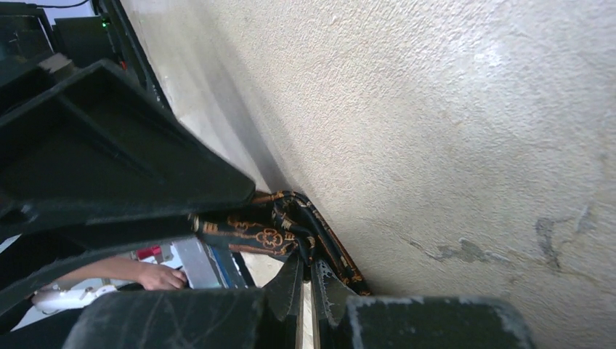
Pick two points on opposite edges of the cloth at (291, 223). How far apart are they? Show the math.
Physical span ≈ 2.9 cm
Opposite edges: (281, 255), (301, 194)
Span in pixels = √((301 - 281)² + (255 - 194)²) = 64 px
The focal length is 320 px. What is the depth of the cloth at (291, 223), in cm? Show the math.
Distance = focal length × physical span / span in pixels = 320 × 2.9 / 64 = 14.5 cm
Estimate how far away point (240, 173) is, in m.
0.143
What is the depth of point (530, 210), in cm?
6.6
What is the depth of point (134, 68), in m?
0.389
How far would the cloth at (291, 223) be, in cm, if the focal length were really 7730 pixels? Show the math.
Distance = focal length × physical span / span in pixels = 7730 × 2.9 / 64 = 350.3 cm
